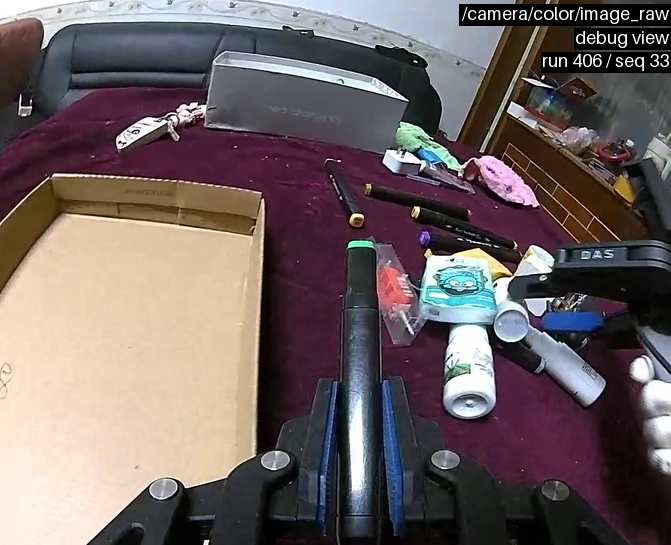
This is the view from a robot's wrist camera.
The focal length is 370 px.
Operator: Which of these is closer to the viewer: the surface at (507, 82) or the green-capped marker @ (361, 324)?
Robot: the green-capped marker @ (361, 324)
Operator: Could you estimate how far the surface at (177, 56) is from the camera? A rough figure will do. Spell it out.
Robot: one hundred fifteen centimetres
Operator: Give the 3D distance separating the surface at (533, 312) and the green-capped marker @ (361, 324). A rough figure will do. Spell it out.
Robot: twenty-eight centimetres
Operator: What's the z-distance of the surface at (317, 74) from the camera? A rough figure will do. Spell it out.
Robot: sixty centimetres
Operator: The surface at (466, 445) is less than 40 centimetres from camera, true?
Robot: yes
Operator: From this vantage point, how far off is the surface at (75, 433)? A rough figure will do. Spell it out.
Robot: thirteen centimetres
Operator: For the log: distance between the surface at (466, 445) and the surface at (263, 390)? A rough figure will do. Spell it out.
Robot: thirteen centimetres
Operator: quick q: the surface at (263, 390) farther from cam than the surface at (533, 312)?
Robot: no
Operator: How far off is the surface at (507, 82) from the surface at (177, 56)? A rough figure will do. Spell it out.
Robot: one hundred forty-six centimetres
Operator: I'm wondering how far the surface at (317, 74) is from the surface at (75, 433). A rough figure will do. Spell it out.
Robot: sixty-five centimetres
